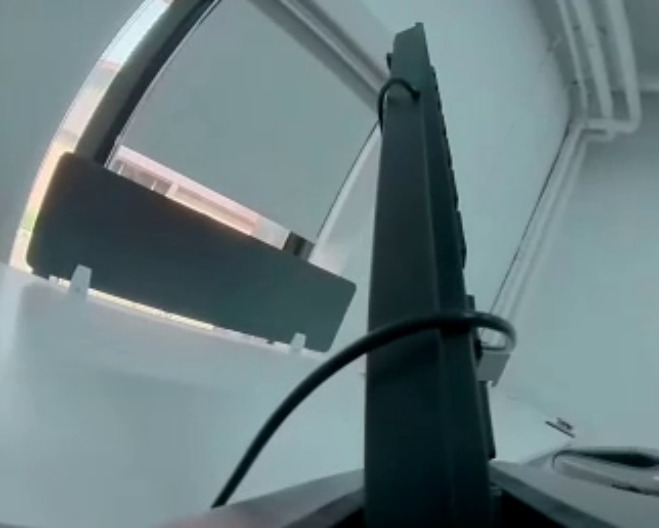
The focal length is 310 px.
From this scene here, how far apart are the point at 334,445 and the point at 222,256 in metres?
0.326

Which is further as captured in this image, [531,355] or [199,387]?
[531,355]

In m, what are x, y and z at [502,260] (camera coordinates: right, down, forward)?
(0.742, -0.032, 1.208)

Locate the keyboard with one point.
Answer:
[418, 365]

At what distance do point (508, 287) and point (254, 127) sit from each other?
4.113 ft

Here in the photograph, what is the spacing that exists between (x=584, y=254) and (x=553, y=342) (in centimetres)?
54.4

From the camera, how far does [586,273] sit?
128.1 centimetres

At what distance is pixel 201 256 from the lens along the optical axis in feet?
1.601

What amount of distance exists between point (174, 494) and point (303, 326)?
428 mm

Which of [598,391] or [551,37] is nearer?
[551,37]

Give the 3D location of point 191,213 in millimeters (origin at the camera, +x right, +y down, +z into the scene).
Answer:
(-198, -73, 462)

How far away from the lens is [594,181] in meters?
1.389

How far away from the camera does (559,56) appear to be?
93.6 cm

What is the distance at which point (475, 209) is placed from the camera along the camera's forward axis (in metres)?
0.956

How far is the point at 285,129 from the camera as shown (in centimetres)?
76.4

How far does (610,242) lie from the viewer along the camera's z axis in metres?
1.222

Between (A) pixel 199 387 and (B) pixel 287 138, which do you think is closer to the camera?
(A) pixel 199 387

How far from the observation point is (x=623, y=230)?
1.186 m
